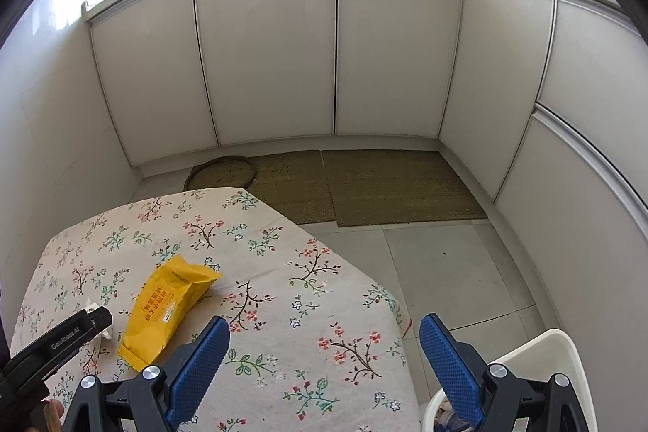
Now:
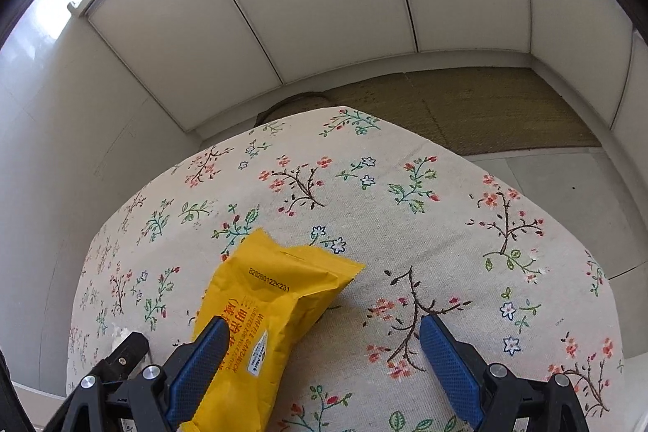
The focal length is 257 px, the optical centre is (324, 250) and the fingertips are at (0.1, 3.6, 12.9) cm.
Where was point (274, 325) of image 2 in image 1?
[179, 298]
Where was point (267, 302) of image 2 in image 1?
[177, 288]
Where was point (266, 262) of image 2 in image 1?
[180, 269]
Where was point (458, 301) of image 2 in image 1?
[269, 297]
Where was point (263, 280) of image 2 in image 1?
[177, 277]
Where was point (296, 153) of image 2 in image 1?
[206, 215]
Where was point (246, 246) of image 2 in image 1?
[171, 262]
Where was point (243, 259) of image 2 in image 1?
[169, 267]
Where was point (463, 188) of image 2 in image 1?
[292, 245]
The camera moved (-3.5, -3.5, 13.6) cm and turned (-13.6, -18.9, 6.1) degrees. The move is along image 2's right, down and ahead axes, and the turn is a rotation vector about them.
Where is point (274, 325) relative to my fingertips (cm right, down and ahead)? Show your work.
In image 1: (179, 298)
Lens distortion: too large to triangulate
Depth ≈ 10.7 cm
Right of the camera ≈ -2.2 cm
Down from the camera ≈ 3.3 cm
From the fingertips = (right, down, depth) − fingertips = (-2.2, 3.3, 10.7) − (0.1, 3.6, 12.9) = (-2.3, -0.3, -2.2) cm
Between the fingers? maybe
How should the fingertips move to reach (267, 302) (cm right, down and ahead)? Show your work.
In image 1: (177, 288)
Lens distortion: too large to triangulate
Depth ≈ 12.5 cm
Right of the camera = (x − centre x) × depth ÷ focal length = (267 − 324) × 12.5 ÷ 257 = -2.8 cm
Down from the camera = (y − centre y) × depth ÷ focal length = (302 − 250) × 12.5 ÷ 257 = 2.5 cm
From the fingertips = (right, down, depth) − fingertips = (-2.8, 2.5, 12.5) − (0.1, 3.6, 12.9) = (-2.9, -1.1, -0.4) cm
Between the fingers? maybe
